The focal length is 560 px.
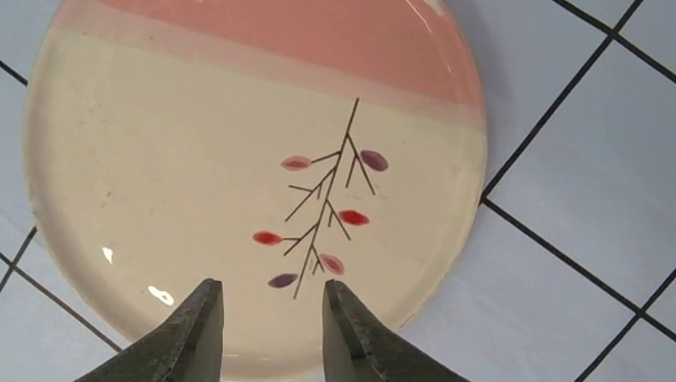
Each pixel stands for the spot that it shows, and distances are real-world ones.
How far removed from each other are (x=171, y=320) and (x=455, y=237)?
158 mm

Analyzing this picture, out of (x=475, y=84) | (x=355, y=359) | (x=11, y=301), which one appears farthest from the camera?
(x=11, y=301)

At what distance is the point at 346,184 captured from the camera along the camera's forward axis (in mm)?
248

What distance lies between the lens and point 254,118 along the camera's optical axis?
250 millimetres

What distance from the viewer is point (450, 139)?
243mm

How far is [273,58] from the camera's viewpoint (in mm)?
248

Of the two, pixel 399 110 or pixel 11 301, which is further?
pixel 11 301

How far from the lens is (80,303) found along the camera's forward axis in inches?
10.60

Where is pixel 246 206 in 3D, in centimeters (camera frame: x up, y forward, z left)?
(-0.7, 25.3, 4.2)

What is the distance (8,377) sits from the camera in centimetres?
27.5

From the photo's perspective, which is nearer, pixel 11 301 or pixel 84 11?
pixel 84 11

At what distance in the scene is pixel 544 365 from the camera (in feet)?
0.824

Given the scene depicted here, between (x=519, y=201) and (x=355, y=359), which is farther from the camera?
(x=519, y=201)

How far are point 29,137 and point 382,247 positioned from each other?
17.3 centimetres

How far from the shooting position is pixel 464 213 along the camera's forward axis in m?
0.241

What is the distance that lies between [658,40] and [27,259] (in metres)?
0.303

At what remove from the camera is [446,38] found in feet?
0.779

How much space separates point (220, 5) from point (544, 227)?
0.170 m

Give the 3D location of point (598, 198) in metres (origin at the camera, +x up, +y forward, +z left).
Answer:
(-0.004, 0.245, -0.108)

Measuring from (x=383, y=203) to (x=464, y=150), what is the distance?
0.040 metres

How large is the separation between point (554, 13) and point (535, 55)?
1.8 cm

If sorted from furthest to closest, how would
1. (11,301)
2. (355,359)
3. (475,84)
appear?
(11,301), (475,84), (355,359)

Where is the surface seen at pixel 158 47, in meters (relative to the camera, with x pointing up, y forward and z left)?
(0.065, 0.251, 0.082)
